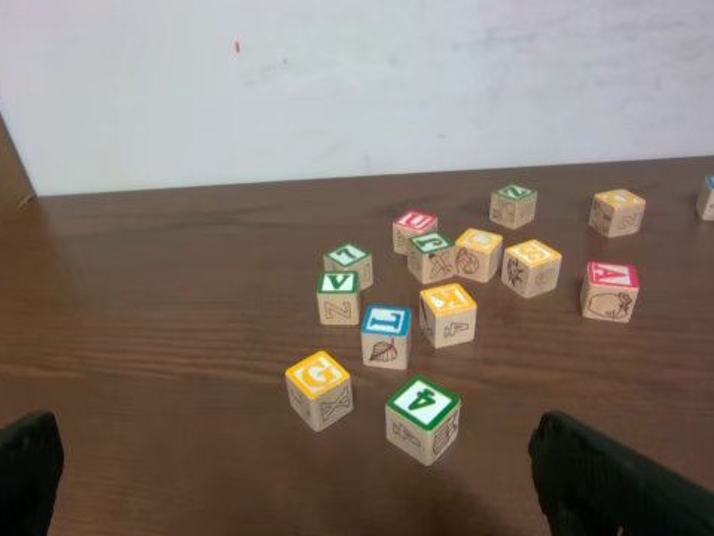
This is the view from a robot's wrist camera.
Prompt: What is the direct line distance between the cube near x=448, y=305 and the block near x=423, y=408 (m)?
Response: 0.092

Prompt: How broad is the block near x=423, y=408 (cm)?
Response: 4.2

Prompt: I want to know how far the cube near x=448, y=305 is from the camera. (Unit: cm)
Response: 32.9

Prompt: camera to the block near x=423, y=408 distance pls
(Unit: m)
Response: 0.260

